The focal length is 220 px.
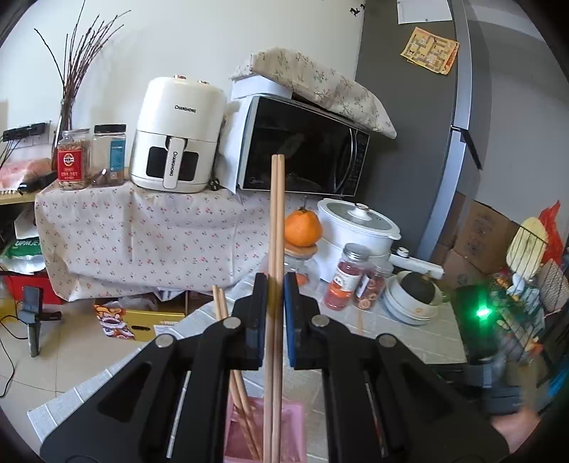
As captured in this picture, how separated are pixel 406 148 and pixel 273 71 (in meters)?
0.629

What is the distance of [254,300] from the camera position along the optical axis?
90 mm

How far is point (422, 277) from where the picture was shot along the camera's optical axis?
43.2 cm

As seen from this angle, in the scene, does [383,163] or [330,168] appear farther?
[383,163]

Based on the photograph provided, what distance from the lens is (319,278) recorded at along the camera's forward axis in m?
0.537

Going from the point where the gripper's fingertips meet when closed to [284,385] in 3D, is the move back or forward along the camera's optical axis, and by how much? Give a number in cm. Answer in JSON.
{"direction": "forward", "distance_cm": 13.3}

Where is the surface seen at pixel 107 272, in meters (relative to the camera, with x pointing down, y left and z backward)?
(0.123, 0.431, -0.432)

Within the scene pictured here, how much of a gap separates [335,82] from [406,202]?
52.7 centimetres

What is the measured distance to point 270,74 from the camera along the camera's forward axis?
0.381m

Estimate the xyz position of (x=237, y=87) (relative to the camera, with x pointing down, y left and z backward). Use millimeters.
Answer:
(-435, 118, -593)

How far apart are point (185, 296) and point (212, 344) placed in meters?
0.593

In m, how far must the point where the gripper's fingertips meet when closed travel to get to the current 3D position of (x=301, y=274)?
0.394

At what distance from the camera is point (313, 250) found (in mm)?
429

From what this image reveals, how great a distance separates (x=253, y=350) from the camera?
0.068 metres

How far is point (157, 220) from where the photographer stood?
49.8 cm

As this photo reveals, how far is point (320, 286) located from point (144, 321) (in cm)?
47.2

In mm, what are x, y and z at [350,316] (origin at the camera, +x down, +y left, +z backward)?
(204, -168, -435)

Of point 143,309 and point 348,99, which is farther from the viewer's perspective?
point 348,99

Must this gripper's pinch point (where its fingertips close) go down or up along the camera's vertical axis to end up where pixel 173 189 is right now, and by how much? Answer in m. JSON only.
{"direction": "up", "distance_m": 0.121}

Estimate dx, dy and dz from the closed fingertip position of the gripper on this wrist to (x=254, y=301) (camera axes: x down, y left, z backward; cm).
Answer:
(-0.2, 0.9, 4.0)

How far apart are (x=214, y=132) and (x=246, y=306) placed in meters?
0.541

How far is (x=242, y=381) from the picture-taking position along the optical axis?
153mm

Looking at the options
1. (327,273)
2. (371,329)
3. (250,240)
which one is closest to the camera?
(371,329)

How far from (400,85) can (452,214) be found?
2.382 feet

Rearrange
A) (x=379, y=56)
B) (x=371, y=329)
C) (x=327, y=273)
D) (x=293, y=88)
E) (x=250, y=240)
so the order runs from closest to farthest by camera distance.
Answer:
(x=371, y=329), (x=293, y=88), (x=327, y=273), (x=250, y=240), (x=379, y=56)

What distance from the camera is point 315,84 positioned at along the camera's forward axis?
48.6cm
